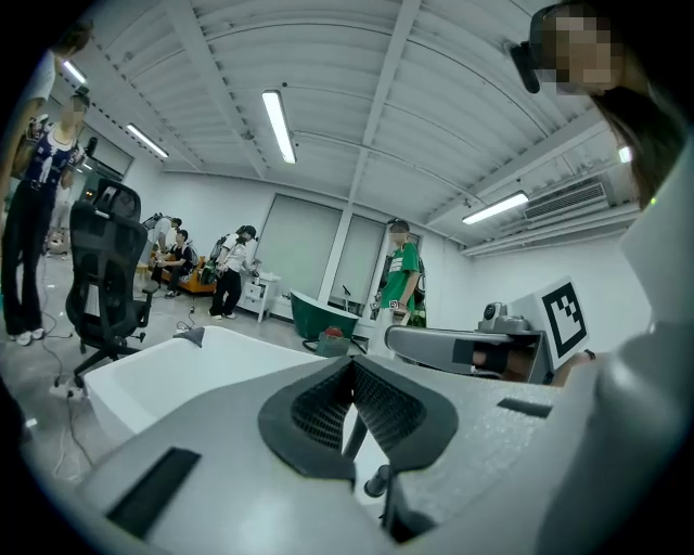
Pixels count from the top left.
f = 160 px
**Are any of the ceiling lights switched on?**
Yes, several are on.

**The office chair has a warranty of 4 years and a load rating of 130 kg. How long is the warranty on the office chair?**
The office chair's warranty is 4 years.

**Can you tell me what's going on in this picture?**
A fisheye view over a gripper shows a bright white room where several people stand or work among tubs, an office chair and other equipment.

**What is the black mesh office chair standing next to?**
It is standing next to a large white tub-like container.

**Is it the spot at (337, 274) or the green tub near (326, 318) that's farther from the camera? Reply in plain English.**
I'd go with the spot at (337, 274).

